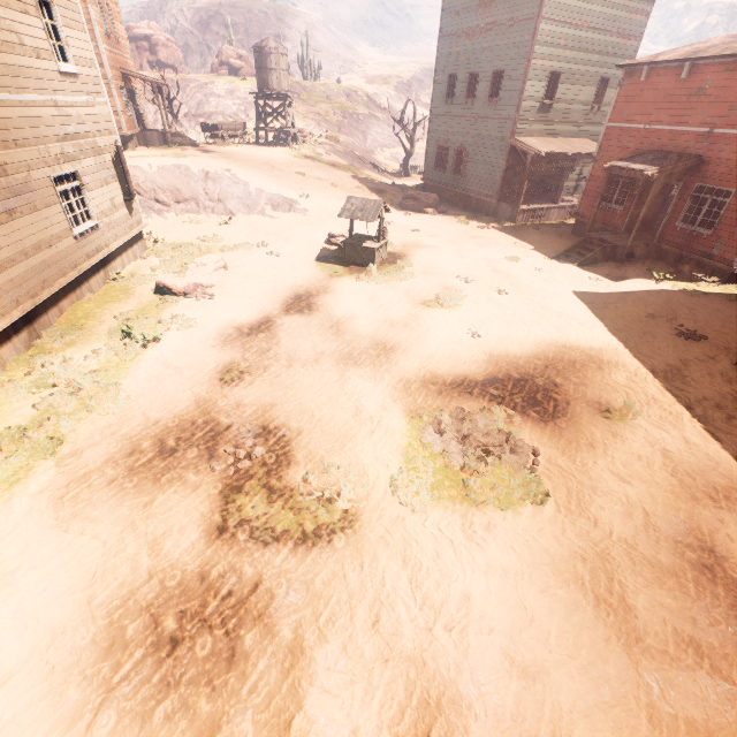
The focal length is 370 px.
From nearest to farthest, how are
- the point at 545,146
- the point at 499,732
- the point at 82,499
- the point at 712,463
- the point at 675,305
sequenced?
the point at 499,732 < the point at 82,499 < the point at 712,463 < the point at 675,305 < the point at 545,146

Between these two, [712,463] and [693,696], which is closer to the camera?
[693,696]

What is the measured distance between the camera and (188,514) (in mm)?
5602

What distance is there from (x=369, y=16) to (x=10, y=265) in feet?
336

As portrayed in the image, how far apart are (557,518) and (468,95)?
990 inches

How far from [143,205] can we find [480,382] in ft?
64.3

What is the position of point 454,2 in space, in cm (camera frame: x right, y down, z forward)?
(500, -2132, 2148)

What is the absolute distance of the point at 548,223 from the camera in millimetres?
21141

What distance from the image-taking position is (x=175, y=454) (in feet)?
21.4

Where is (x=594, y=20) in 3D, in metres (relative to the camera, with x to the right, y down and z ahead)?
(11.47, -17.65, 18.67)

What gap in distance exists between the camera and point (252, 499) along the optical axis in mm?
5844

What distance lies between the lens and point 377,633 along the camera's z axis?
14.5 ft

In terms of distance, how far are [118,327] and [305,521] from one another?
310 inches

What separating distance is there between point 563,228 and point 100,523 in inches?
936

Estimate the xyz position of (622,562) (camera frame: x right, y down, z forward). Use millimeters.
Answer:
(3612, 2760, 5242)

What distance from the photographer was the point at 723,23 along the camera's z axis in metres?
72.1

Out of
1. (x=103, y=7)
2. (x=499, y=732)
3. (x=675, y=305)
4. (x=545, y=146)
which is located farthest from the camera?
(x=103, y=7)

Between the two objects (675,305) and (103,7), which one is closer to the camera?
(675,305)

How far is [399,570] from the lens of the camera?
5043 mm

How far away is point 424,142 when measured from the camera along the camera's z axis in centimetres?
4772

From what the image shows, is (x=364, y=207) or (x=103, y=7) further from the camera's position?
(x=103, y=7)

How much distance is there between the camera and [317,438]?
22.9ft

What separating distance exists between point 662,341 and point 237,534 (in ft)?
39.1
